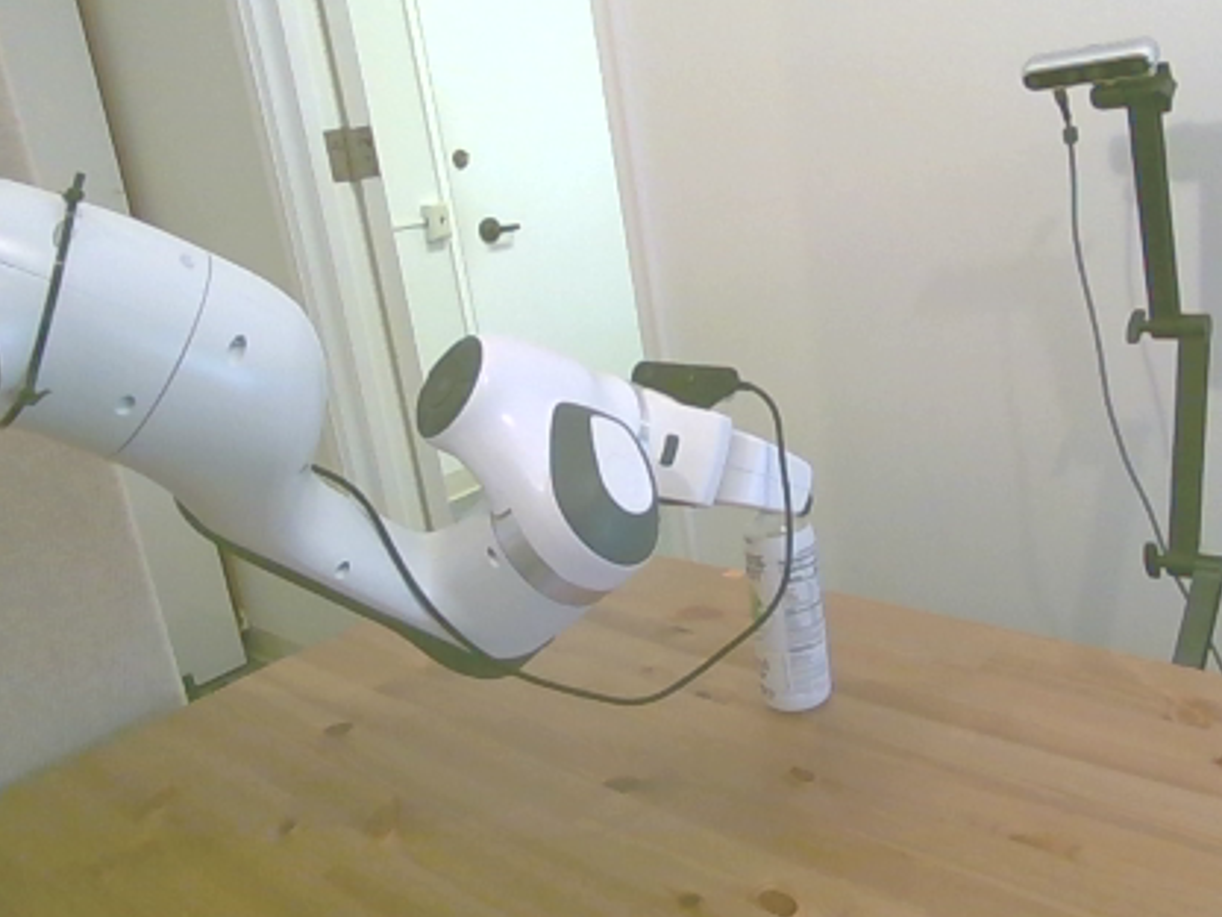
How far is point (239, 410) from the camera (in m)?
0.560
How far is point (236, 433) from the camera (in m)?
0.561
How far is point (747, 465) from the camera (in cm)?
78.1
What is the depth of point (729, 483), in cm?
78.0
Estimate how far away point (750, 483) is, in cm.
78.0
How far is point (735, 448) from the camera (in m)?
0.784
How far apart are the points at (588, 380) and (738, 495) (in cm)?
12.6
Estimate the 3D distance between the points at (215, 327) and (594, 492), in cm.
25.2
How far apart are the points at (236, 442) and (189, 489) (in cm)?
3.3
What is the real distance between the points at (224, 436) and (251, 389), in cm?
2.6
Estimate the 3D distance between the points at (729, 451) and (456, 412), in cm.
18.3
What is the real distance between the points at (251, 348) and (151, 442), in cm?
6.4
